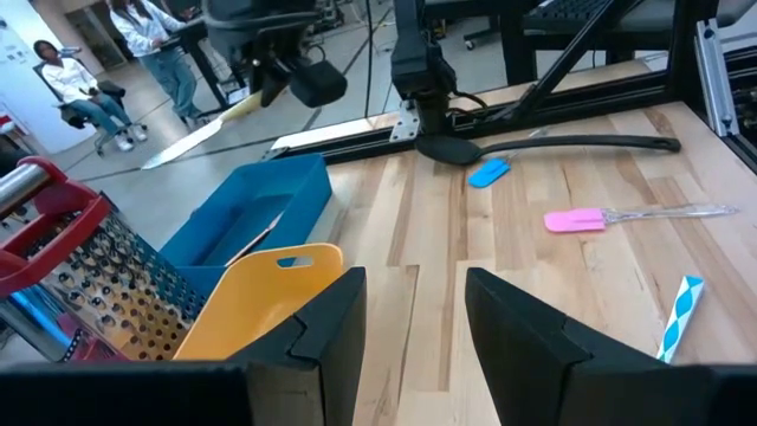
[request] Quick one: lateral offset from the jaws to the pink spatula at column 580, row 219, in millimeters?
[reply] right: 211
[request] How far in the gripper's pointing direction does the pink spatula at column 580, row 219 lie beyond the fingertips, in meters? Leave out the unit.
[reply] 0.30
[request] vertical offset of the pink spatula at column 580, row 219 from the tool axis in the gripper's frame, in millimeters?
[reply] down: 93
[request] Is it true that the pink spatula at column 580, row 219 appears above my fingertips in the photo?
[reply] yes
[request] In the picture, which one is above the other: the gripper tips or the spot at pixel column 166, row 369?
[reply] the gripper tips
